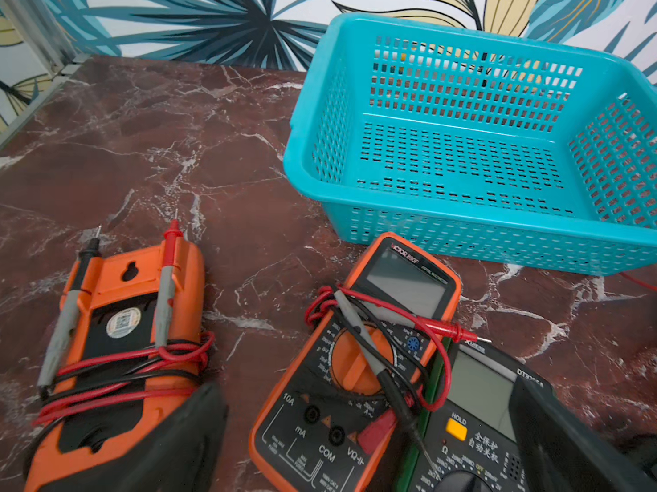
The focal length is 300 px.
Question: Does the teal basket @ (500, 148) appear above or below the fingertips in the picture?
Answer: above

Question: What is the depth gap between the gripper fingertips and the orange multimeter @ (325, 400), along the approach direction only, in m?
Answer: 0.060

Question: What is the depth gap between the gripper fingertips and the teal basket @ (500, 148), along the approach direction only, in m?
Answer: 0.336

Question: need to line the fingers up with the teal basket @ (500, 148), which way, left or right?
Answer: right

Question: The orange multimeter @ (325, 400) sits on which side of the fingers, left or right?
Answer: left

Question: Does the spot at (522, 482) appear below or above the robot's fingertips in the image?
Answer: below

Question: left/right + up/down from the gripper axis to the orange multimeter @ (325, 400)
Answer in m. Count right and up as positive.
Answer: -0.027, -0.091

